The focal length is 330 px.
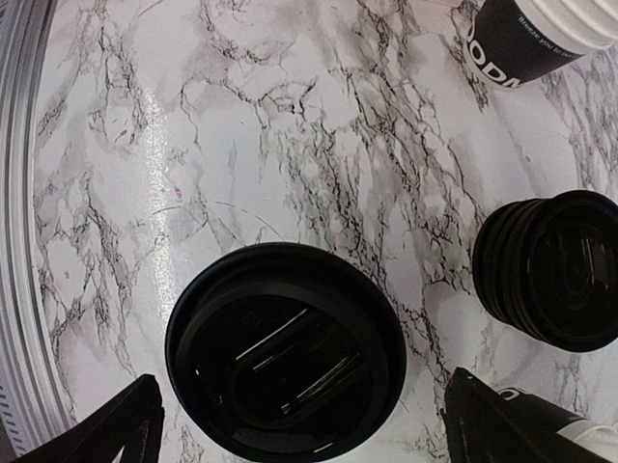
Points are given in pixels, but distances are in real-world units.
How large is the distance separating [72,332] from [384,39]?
0.346 m

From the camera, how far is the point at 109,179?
22.4cm

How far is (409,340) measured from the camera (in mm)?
222

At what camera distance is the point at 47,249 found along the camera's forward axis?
0.223 meters

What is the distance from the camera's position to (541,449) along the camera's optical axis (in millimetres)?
47

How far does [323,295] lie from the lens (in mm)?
95

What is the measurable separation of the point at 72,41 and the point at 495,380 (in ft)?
1.575

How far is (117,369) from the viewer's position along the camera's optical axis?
220 millimetres

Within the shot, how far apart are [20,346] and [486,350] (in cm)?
40.8

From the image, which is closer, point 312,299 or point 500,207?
point 312,299

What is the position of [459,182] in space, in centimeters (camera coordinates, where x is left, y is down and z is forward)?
(-11.6, -3.4, 22.5)

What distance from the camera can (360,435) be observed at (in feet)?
0.319

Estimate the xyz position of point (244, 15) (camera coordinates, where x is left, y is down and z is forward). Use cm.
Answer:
(4.5, -17.2, 22.8)

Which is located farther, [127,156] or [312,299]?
[127,156]

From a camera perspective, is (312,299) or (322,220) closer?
(312,299)

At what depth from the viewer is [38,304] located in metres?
0.222

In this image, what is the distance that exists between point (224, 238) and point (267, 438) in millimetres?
147
